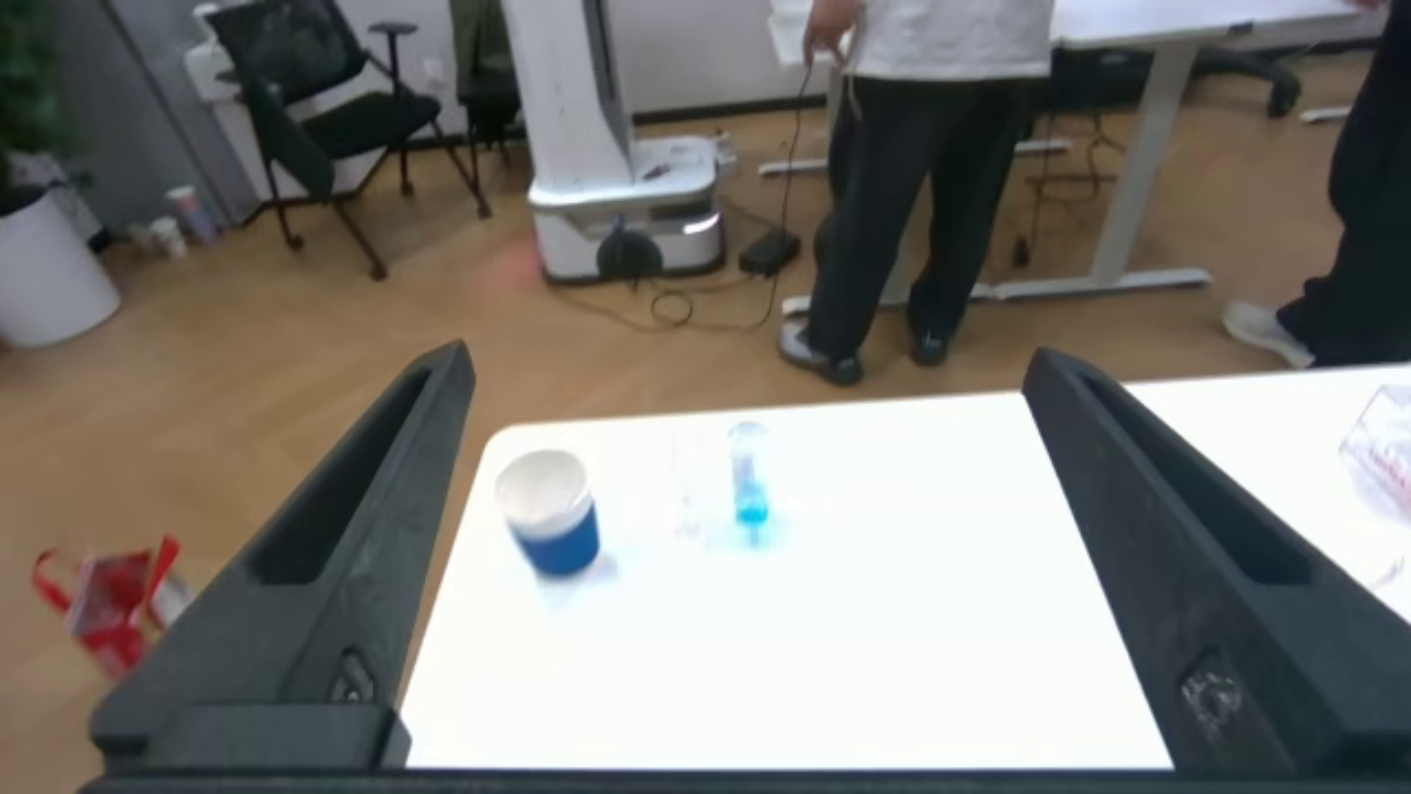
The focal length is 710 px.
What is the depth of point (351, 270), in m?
2.515
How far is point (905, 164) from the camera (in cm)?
135.8
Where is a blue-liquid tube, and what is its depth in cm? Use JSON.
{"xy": [746, 437], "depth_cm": 54.4}
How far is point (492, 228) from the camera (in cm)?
264.7
